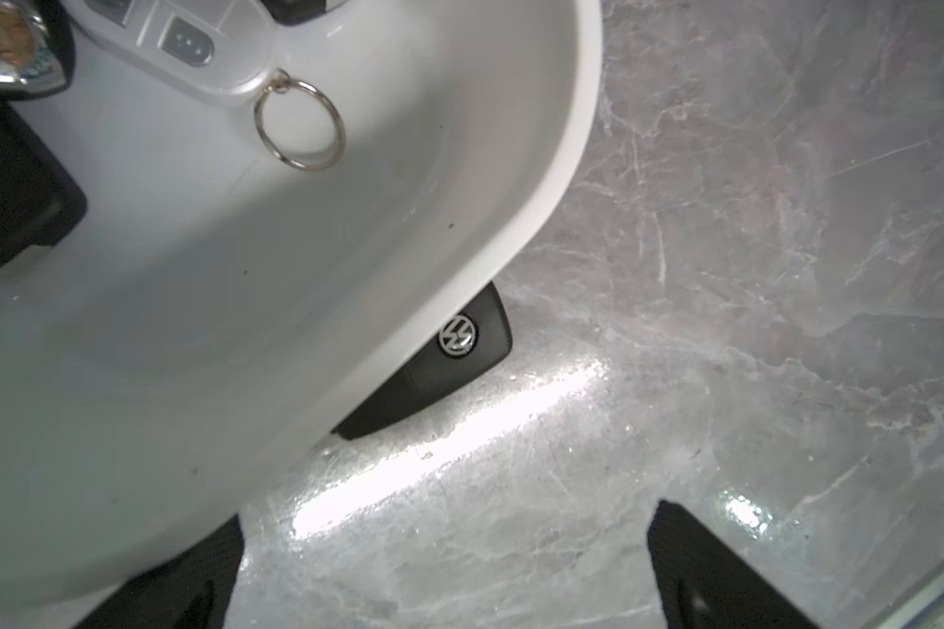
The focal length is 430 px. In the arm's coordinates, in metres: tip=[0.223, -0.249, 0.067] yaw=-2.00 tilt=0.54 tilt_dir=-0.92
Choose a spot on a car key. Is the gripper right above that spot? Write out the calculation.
Car key: pixel (445, 360)
Going straight down, the gripper lands at: (411, 436)
Gap right in the image ≈ 0.008 m
Gap up in the image ≈ 0.028 m
Image right, in the arm's axes = (cos(yaw), sin(yaw)) = (cos(-2.00), sin(-2.00)) = (-0.416, -0.909)
Image up, in the arm's axes = (-sin(yaw), cos(yaw)) = (0.909, -0.416)
Move = gap right × image right + gap up × image up = 0.008 × (-0.416, -0.909) + 0.028 × (0.909, -0.416) = (0.022, -0.019) m
Target = tip + move = (0.223, -0.249) + (0.022, -0.019) = (0.245, -0.268) m
Distance to move = √(0.022² + (-0.019)²) = 0.029 m
Lined up (within 0.02 m)? 0.029 ≥ 0.02, so no
